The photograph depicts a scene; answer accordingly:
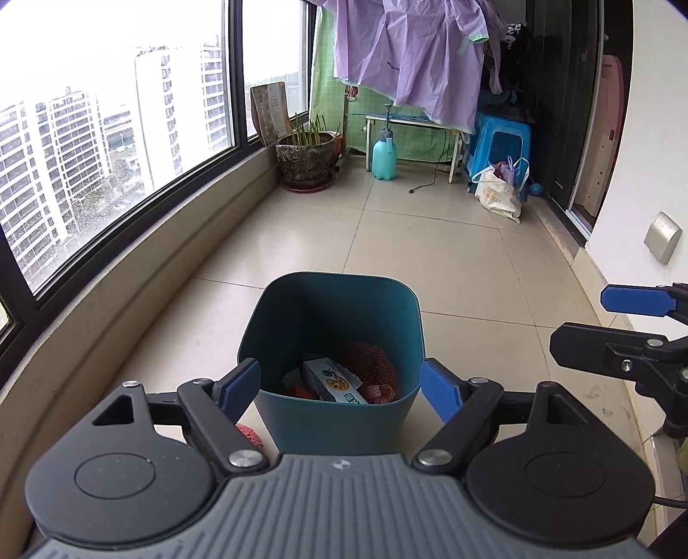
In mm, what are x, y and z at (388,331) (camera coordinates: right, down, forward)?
(68, 64, 511)

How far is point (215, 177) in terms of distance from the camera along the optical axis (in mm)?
1048

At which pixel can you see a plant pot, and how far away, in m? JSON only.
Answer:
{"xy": [305, 161], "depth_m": 1.319}

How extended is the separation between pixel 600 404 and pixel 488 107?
155.0 cm

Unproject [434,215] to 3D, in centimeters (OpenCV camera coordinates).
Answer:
(36.7, -31.6, 128.8)

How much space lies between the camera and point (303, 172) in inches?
53.47

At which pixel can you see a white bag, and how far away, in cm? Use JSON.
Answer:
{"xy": [498, 193], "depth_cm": 130.3}

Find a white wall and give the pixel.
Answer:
(636, 180)

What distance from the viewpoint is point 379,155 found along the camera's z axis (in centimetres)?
150.1

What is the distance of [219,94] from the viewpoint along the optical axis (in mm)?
1012

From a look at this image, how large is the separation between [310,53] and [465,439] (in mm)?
2178

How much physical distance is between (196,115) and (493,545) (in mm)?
1242

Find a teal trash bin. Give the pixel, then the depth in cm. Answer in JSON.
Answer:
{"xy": [335, 279], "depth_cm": 47.5}

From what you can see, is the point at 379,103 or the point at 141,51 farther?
the point at 379,103

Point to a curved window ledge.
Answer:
[142,275]

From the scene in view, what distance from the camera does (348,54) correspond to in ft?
4.201

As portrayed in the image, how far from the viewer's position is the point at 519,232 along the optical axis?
48.72 inches

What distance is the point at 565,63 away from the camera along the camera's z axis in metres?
1.059

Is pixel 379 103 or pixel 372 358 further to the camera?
pixel 379 103

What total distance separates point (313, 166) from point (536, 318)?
3.563ft

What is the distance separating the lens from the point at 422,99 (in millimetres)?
1292

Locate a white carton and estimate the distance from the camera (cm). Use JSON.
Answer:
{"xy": [331, 381], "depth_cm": 50.6}

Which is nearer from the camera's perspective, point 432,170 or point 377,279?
point 377,279
